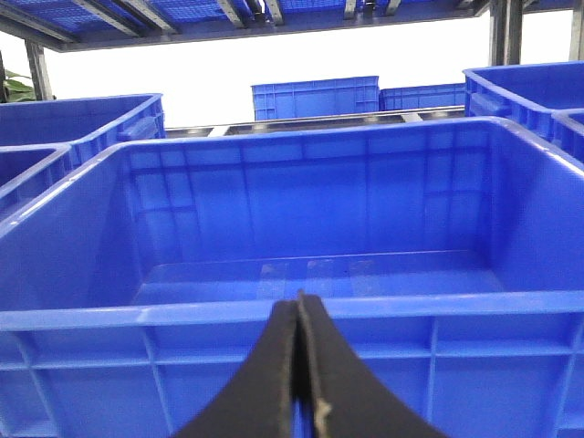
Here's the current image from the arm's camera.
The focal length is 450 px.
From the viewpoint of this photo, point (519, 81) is 77.8 cm away.
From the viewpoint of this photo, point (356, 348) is 22.0 cm away.
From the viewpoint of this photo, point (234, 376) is 7.9 cm away.
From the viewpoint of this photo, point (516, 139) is 42.5 cm away.
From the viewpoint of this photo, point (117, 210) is 48.5 cm away.
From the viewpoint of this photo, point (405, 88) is 182.4 cm away.
